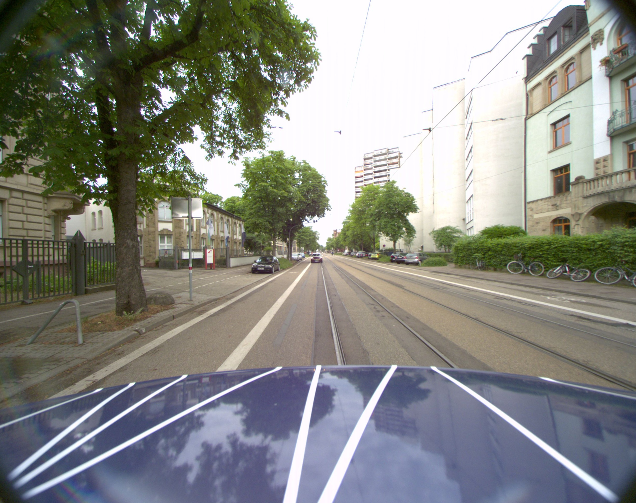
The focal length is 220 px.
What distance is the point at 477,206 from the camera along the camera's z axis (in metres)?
25.1

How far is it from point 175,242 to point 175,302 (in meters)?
18.5

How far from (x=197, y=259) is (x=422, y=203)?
42.1m

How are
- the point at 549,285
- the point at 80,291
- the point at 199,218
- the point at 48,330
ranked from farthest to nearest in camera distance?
the point at 549,285, the point at 80,291, the point at 199,218, the point at 48,330

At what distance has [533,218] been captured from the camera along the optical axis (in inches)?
712

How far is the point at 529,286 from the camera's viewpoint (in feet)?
32.8

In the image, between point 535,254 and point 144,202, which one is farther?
point 535,254

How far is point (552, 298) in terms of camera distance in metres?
7.98

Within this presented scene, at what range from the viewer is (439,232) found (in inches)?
1190

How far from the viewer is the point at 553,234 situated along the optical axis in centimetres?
1674

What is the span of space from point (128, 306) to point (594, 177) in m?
23.6

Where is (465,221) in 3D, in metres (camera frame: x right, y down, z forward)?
(20.73, -4.59, 31.58)

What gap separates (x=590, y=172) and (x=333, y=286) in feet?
59.8

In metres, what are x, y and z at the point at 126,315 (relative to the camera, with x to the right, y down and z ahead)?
(-4.44, 1.42, 5.15)

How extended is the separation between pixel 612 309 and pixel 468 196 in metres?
27.4

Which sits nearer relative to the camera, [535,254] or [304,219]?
[535,254]

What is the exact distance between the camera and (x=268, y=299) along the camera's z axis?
826 cm

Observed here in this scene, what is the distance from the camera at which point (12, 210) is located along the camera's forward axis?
34.6 ft

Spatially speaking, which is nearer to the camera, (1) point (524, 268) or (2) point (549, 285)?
(2) point (549, 285)

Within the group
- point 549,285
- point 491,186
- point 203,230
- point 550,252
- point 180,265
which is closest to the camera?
point 549,285

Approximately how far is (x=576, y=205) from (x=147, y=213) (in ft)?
69.8

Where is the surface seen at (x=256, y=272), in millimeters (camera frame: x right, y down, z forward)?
(-4854, 1416, 17244)

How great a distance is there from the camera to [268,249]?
41.5 meters
